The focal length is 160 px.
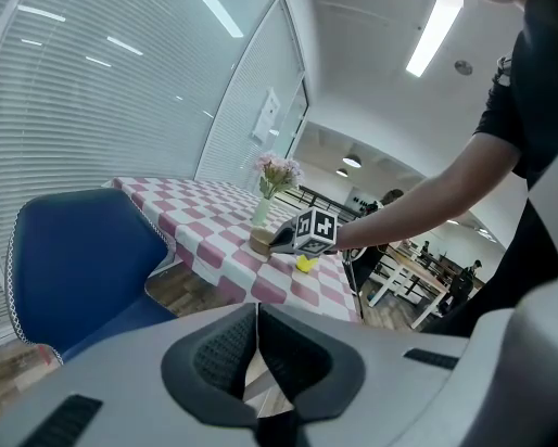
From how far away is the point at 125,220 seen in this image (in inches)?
13.47

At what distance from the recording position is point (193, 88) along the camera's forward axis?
2.191 ft

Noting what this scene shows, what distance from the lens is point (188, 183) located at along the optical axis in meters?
0.879

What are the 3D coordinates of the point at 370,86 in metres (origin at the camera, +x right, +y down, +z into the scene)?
(1.896, -2.694, 2.502)

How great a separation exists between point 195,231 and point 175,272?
1041mm

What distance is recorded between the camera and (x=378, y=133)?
2.670 metres

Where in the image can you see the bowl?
(263, 240)

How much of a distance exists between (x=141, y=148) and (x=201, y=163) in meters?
0.458

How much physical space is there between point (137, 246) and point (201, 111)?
87.3 cm

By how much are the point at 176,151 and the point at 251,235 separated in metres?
0.739

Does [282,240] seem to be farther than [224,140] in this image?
No

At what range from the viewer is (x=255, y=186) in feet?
6.935

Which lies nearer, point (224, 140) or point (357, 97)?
point (224, 140)

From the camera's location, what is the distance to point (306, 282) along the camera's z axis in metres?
0.481

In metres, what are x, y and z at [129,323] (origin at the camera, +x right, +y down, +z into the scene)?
(-0.469, 0.331, 0.350)

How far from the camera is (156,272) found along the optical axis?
1.057 m

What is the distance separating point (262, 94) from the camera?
1.248m

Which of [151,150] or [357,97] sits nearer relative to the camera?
[151,150]
